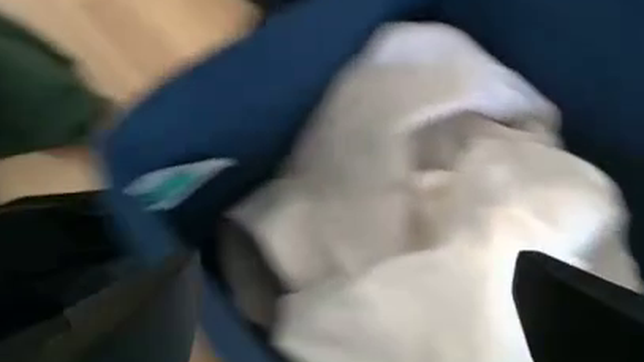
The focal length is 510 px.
In the depth comparison of the spot at (212, 138) and the spot at (546, 100), the closer one is the spot at (212, 138).
The white clothes located at (443, 220) is at a depth of 28.9 cm.
The range from the camera to the spot at (423, 176) is 31.1 cm.
